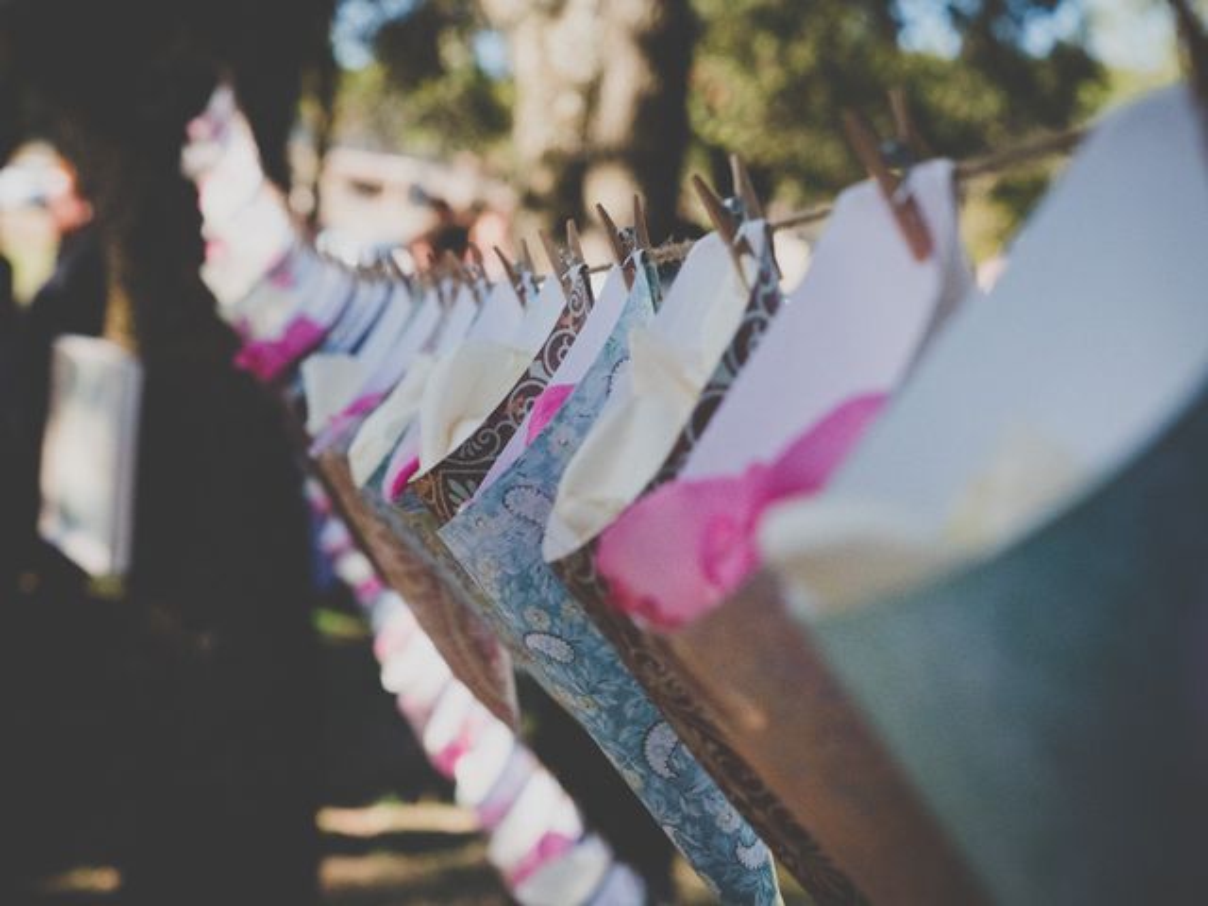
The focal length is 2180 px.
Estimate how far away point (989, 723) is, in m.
0.795
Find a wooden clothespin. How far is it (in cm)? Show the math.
Location: (889, 185)
Edges: (846, 112), (929, 255)
Span in pixels = √((929 - 846)² + (255 - 112)²) = 165 px
Physical span ≈ 7.0 cm
Depth = focal length × physical span / span in pixels = 2180 × 7.0 / 165 = 92.5 cm
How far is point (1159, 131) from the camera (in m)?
0.814
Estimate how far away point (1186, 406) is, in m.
0.787
